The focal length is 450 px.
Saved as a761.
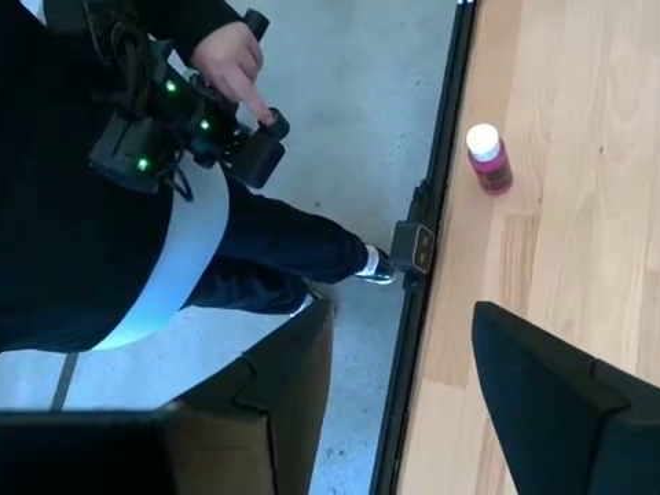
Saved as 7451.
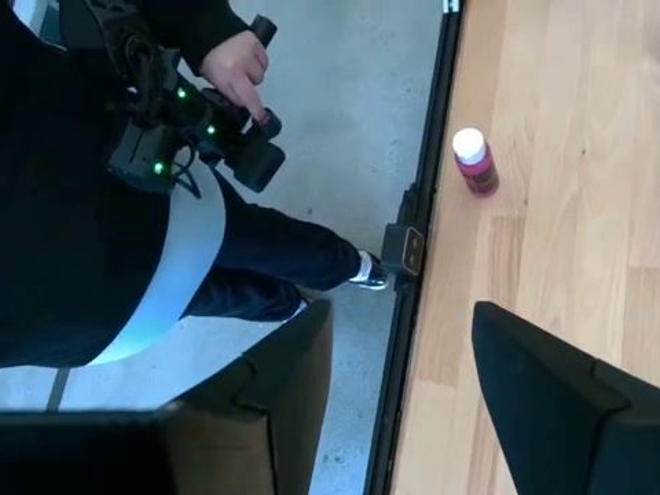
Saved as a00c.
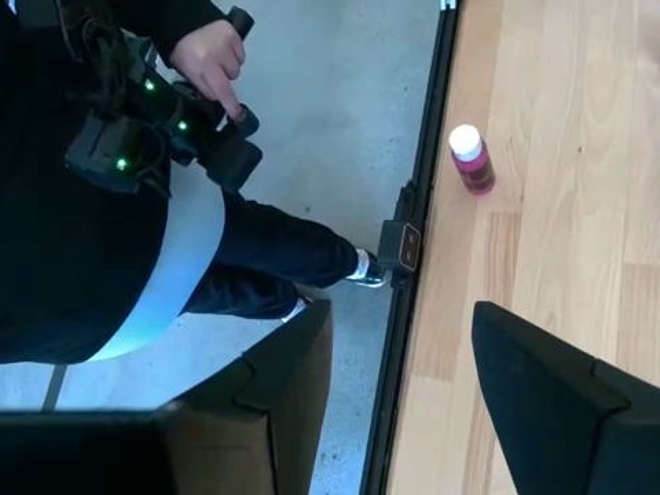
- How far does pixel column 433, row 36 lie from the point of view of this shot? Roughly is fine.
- Seen from the camera, pixel column 433, row 36 lies at a depth of 153 cm.
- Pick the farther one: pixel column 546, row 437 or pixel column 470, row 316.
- Of the two, pixel column 546, row 437 and pixel column 470, row 316, the farther is pixel column 470, row 316.
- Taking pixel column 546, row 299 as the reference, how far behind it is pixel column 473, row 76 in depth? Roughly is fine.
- Pixel column 473, row 76 is farther from the camera than pixel column 546, row 299 by 9 cm.
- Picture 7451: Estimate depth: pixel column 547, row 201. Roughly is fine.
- Pixel column 547, row 201 appears at a camera distance of 44 cm.
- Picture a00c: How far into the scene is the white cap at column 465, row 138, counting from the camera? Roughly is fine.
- The white cap at column 465, row 138 appears at a camera distance of 39 cm.
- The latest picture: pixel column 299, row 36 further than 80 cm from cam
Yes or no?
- Yes
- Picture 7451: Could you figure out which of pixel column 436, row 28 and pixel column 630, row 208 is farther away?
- Looking at pixel column 436, row 28 and pixel column 630, row 208, the one further back is pixel column 436, row 28.
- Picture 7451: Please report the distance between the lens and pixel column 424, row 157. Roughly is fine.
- The distance between the lens and pixel column 424, row 157 is 51 cm.
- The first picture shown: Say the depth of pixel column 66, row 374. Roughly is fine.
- The range from the camera to pixel column 66, row 374 is 194 cm.
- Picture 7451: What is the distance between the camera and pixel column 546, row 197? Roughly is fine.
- The depth of pixel column 546, row 197 is 44 cm.
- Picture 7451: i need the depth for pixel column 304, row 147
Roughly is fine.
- Pixel column 304, row 147 has a depth from the camera of 166 cm.
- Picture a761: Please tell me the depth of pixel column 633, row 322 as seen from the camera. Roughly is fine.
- Along the camera's viewing axis, pixel column 633, row 322 is 37 cm out.
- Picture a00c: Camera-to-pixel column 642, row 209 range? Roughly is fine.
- The camera sees pixel column 642, row 209 at a depth of 40 cm.
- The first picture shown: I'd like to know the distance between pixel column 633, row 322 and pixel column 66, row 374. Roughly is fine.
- The direct distance between pixel column 633, row 322 and pixel column 66, row 374 works out to 212 cm.
